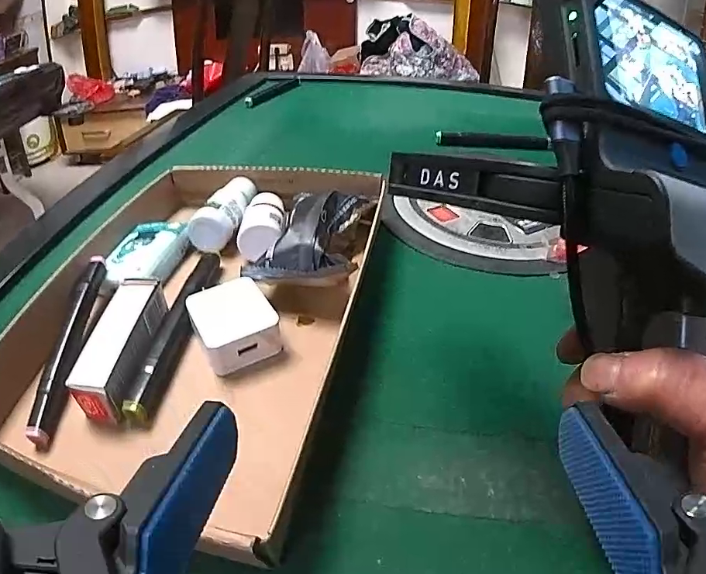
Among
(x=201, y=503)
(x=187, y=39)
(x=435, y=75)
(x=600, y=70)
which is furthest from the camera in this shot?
(x=187, y=39)

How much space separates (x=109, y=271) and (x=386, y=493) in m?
0.240

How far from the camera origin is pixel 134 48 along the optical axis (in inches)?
94.41

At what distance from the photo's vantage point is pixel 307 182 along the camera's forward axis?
1.278 feet

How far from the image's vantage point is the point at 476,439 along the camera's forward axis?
0.229 metres

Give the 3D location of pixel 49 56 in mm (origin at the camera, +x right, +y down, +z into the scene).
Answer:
(-1998, -1444, 2352)

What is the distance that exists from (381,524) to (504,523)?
0.182 ft

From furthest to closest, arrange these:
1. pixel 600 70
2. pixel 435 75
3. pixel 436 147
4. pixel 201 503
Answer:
pixel 435 75 → pixel 436 147 → pixel 600 70 → pixel 201 503

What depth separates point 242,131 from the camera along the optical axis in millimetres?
583

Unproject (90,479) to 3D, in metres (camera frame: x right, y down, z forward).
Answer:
(-0.136, 0.097, 0.203)

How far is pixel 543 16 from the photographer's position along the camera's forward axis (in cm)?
14.9

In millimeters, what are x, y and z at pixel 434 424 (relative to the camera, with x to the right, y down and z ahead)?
(41, 72, 238)

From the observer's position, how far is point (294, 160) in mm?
504

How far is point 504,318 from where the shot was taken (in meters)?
0.300

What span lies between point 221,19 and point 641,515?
8.832 ft

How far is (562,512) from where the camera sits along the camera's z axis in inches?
7.50

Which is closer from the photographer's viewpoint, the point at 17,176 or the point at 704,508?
the point at 704,508

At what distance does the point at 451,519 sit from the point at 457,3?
2.299m

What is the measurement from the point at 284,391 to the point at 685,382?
19.4 cm

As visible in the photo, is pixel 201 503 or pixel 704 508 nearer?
pixel 704 508

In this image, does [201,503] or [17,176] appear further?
[17,176]

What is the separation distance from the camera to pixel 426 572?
17.5cm

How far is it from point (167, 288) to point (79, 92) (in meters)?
2.642
